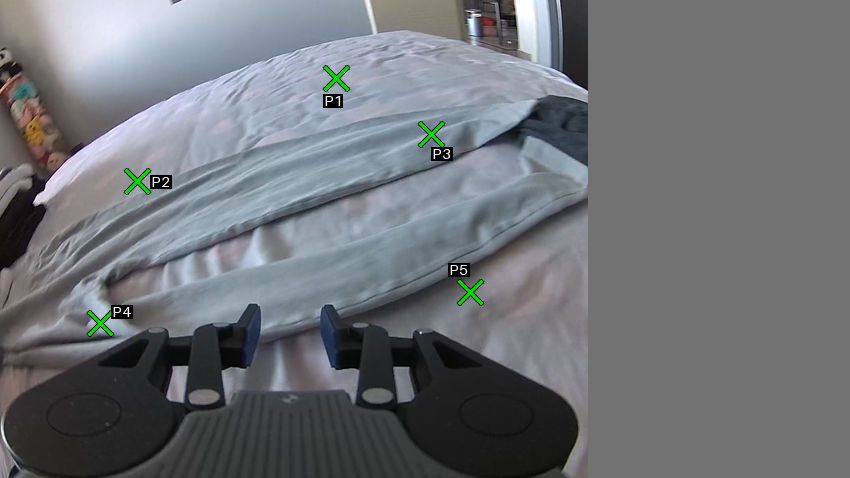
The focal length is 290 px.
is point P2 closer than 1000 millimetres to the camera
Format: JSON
{"answer": true}
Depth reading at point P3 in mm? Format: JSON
{"answer_mm": 323}
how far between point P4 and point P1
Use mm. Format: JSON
{"answer_mm": 631}
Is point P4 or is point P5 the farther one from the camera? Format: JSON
{"answer": "point P4"}
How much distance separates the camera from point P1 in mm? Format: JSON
{"answer_mm": 587}
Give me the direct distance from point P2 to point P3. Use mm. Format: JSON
{"answer_mm": 498}
